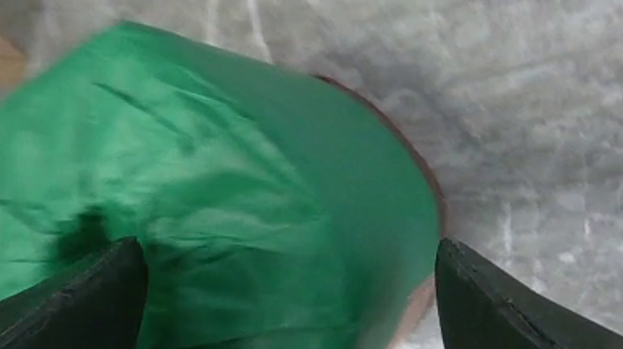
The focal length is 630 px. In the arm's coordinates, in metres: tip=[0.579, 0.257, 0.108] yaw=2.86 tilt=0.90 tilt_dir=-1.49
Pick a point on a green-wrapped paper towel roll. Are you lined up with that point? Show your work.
Green-wrapped paper towel roll: at (277, 208)
Spot straight below the gripper: (287, 255)
Offset right in the picture: about 0.010 m
Offset up in the picture: about 0.013 m
Picture right, in the arm's axes = (cos(yaw), sin(yaw)) = (cos(2.86), sin(2.86)) = (-0.961, 0.278)
Picture up, in the arm's axes = (-sin(yaw), cos(yaw)) = (-0.278, -0.961)
Move = offset right * picture right + offset up * picture up = 0.010 * (-0.961, 0.278) + 0.013 * (-0.278, -0.961) = (-0.013, -0.010) m
New position = tip + move = (0.579, 0.257) + (-0.013, -0.010) = (0.566, 0.247) m
Length of the move = sqrt((-0.013)^2 + (-0.010)^2) = 0.016 m
Lined up (within 0.02 m)? 0.016 < 0.02, so yes
